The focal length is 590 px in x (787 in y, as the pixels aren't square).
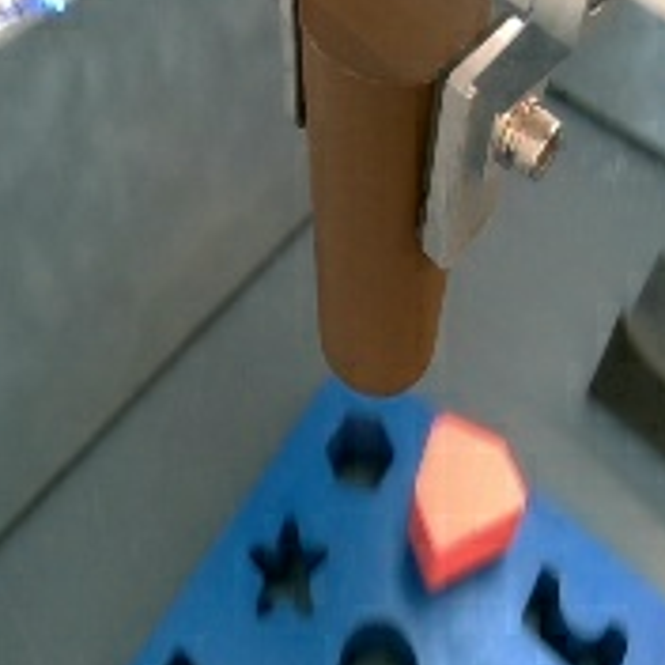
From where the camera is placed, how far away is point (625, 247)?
507mm

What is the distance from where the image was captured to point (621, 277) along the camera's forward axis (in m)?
0.492

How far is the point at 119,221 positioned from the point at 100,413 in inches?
4.22

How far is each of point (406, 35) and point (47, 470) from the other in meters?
0.389

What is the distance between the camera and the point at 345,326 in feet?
0.565

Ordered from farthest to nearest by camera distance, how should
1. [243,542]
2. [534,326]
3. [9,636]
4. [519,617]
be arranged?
[534,326], [9,636], [243,542], [519,617]

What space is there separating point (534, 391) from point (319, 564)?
19.7 centimetres

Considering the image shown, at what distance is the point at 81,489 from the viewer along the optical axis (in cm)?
42.4

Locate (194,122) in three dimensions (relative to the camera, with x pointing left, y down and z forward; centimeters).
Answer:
(11.0, -12.6, 46.7)

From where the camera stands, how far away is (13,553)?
15.96 inches

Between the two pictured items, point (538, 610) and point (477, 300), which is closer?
point (538, 610)

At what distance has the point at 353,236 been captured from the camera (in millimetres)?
145

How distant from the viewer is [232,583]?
341 mm

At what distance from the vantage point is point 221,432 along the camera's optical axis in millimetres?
441

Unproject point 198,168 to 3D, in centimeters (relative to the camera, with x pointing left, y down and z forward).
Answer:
(10.7, -9.9, 47.0)

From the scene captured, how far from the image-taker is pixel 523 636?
0.322m

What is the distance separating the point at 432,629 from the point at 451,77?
0.882ft

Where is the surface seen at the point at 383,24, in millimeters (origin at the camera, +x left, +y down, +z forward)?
(-11, -49, 122)

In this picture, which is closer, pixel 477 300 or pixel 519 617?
pixel 519 617

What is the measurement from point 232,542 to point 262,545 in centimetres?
1.8

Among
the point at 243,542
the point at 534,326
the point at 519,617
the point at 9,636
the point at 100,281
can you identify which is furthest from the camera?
the point at 534,326

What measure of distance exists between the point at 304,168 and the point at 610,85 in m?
0.313

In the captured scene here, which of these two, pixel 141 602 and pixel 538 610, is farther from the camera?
pixel 141 602
